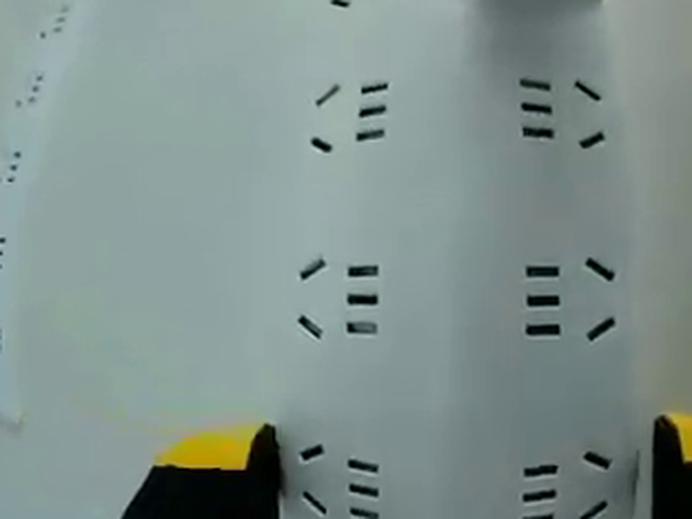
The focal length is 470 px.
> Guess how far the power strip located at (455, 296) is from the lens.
about 0.096 m
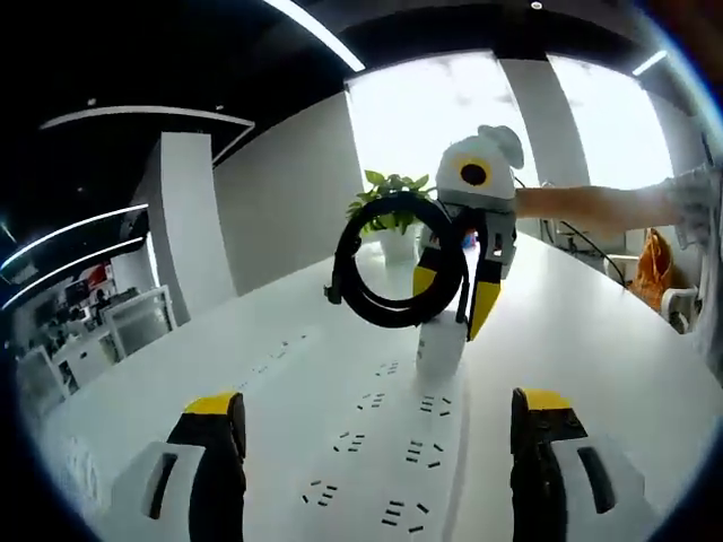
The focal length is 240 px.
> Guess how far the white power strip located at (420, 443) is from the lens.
about 0.131 m
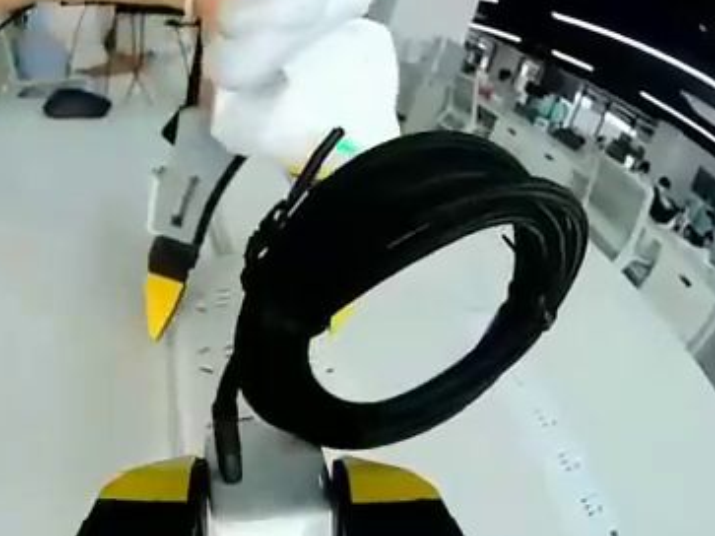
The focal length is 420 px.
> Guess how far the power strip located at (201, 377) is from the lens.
about 0.201 m
